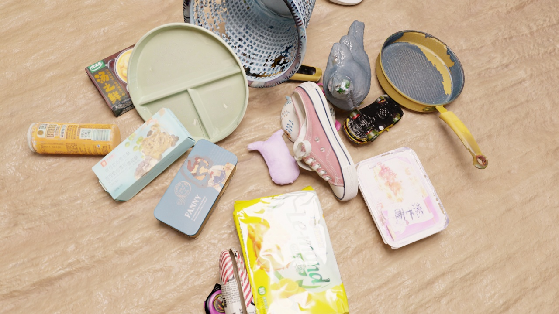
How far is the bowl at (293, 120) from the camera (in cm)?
79.9
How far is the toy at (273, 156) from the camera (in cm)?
77.8
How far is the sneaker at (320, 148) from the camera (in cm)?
73.0
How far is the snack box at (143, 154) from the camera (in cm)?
71.9
